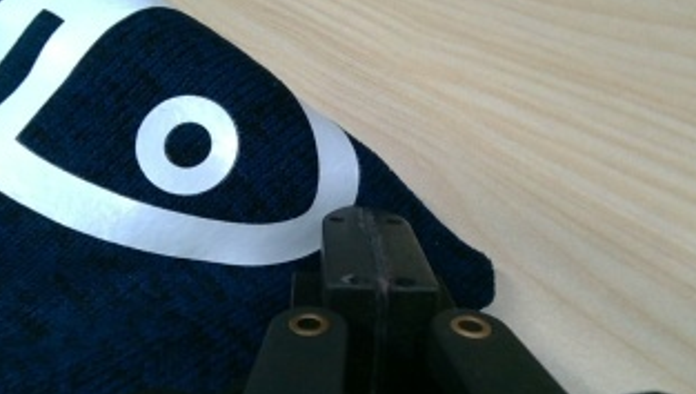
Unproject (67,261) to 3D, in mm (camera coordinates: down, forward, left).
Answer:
(14, 99, 60)

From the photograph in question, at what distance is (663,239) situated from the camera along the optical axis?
0.410ft

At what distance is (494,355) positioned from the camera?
0.207 ft

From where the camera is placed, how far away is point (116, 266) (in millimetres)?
98

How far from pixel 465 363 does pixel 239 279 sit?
51 mm

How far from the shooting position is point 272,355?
6.1 cm

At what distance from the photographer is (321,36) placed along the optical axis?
16.7 centimetres

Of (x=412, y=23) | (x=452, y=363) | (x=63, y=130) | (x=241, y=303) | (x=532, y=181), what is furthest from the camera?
(x=412, y=23)

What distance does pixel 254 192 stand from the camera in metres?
0.103

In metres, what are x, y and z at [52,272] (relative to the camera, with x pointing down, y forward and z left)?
(0.016, 0.098, 0.063)

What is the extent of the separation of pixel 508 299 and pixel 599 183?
4.4 cm

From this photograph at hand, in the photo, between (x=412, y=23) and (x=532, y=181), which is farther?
(x=412, y=23)

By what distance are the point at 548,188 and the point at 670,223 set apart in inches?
1.17

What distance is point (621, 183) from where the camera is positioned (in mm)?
134

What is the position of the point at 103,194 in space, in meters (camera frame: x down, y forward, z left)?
(-0.001, 0.104, 0.055)

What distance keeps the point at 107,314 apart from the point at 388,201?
6.3cm

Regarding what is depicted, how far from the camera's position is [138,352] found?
0.284 feet

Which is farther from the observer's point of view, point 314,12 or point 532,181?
point 314,12

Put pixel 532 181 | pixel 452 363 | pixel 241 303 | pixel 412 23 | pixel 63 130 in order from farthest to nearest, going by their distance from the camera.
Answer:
pixel 412 23
pixel 532 181
pixel 63 130
pixel 241 303
pixel 452 363

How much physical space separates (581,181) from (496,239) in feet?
0.098

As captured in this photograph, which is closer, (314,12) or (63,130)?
(63,130)

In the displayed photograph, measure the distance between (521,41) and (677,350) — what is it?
3.96 inches

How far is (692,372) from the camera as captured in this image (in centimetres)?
10.8
